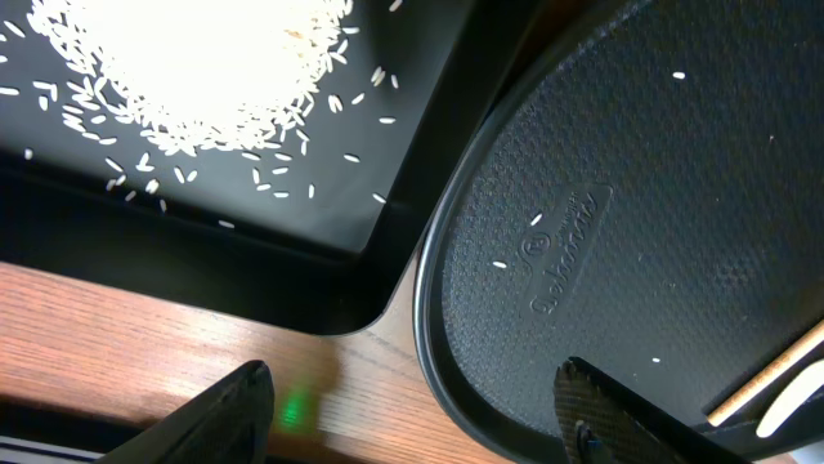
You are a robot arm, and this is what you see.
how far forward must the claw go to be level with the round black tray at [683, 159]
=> 11.5cm
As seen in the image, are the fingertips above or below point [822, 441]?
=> Above
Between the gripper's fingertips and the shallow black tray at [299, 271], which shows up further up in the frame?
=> The shallow black tray at [299, 271]
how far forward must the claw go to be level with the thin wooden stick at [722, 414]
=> 14.3cm
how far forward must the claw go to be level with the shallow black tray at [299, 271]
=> 10.1cm
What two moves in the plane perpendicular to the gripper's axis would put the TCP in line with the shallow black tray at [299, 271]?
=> Left: 5.5cm and down: 3.3cm
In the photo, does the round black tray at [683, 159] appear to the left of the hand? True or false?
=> False
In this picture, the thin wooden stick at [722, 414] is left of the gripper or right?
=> Right
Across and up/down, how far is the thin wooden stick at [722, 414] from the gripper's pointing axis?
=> Right: 22.6cm and down: 18.0cm
